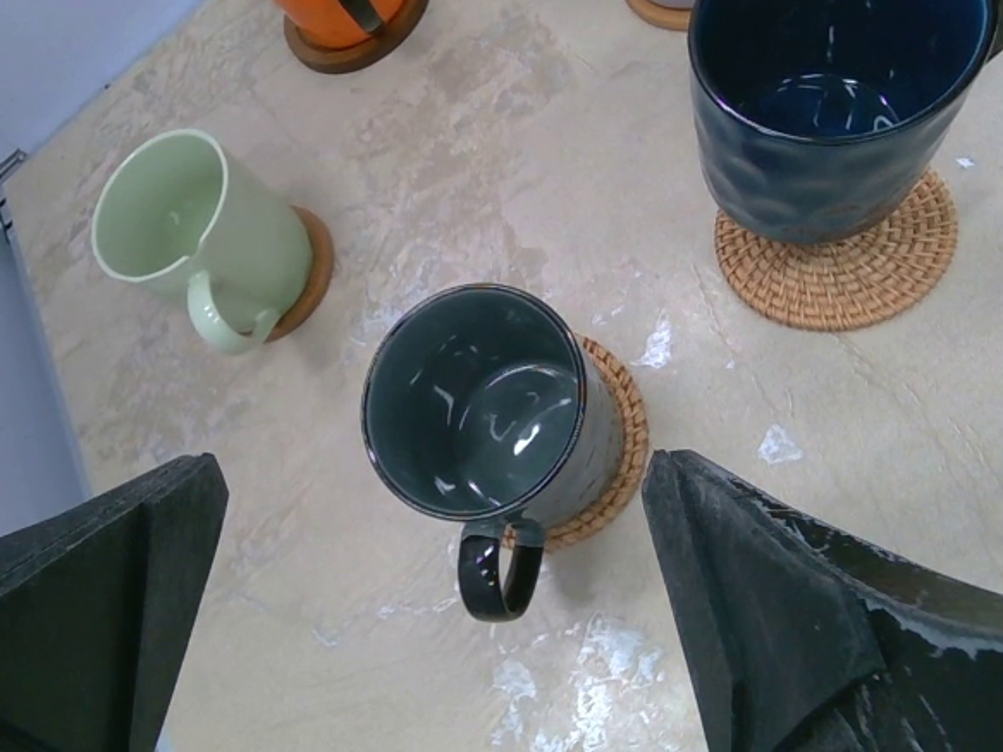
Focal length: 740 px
<question>What is the distance between the dark blue cup at pixel (852, 16) and the round woven coaster at pixel (836, 286), measured point to point?</question>
<answer>About 11.1 cm</answer>
<question>how long is the pale green cup at pixel (219, 245)</question>
<answer>About 11.7 cm</answer>
<question>what is distance of the dark grey-teal cup at pixel (492, 424) to the camera</question>
<answer>About 35.5 cm</answer>
<question>how far apart the pale green cup at pixel (219, 245) and the dark grey-teal cup at pixel (492, 424)</question>
<answer>About 16.0 cm</answer>
<question>Looking at the pale green cup at pixel (219, 245), how wide is it?</question>
<answer>About 7.6 cm</answer>
<question>What's the camera depth reading for the pale green cup at pixel (219, 245)?</question>
<answer>About 36.1 cm</answer>
